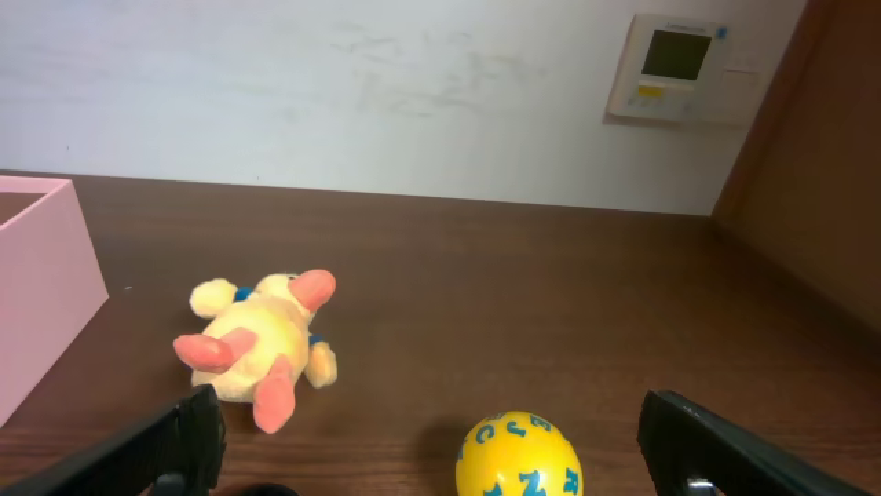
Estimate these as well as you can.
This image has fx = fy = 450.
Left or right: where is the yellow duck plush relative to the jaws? left
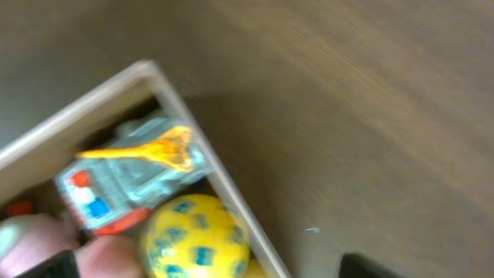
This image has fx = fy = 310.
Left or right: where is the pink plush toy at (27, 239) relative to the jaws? left
